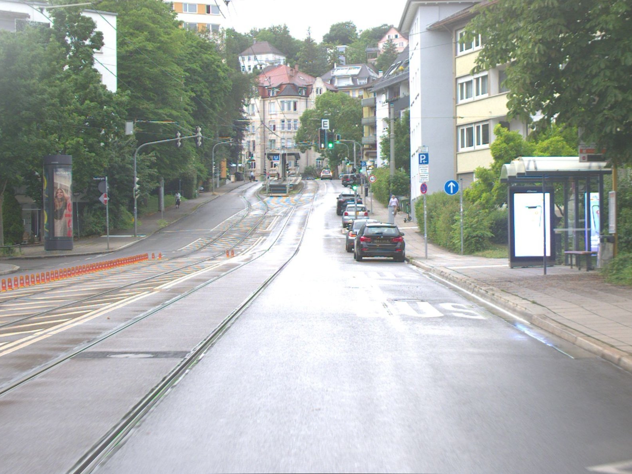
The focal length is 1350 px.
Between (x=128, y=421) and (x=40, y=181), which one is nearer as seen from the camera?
(x=128, y=421)

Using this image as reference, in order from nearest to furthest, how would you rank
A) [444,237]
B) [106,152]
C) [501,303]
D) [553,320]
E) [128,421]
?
[128,421]
[553,320]
[501,303]
[444,237]
[106,152]

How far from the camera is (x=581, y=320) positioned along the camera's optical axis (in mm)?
19553

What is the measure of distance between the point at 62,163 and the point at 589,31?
44990 mm

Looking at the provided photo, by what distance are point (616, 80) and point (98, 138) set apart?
174 feet

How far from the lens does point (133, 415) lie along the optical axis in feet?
35.3

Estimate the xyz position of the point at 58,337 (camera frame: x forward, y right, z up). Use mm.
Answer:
(17963, -3422, -1319)

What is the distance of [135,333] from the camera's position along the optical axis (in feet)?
61.2

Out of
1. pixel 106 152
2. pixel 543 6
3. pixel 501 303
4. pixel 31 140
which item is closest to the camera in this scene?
pixel 501 303

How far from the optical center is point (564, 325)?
62.3 ft

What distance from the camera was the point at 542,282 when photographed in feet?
96.9

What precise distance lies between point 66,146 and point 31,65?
1296 cm

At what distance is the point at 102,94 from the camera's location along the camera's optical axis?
77.0m

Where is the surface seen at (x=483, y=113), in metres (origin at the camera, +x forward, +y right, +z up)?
(76.26, 9.42, 6.91)

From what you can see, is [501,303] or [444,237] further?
[444,237]

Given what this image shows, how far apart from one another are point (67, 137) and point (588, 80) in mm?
48052

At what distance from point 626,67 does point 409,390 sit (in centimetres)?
1644

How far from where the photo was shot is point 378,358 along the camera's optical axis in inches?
592

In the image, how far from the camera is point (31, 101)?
57973 millimetres

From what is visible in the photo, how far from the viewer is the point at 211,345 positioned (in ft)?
54.8

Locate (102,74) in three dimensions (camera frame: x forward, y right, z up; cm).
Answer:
(7706, -1213, 922)

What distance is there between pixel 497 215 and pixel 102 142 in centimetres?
2981

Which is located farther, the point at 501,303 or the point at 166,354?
the point at 501,303
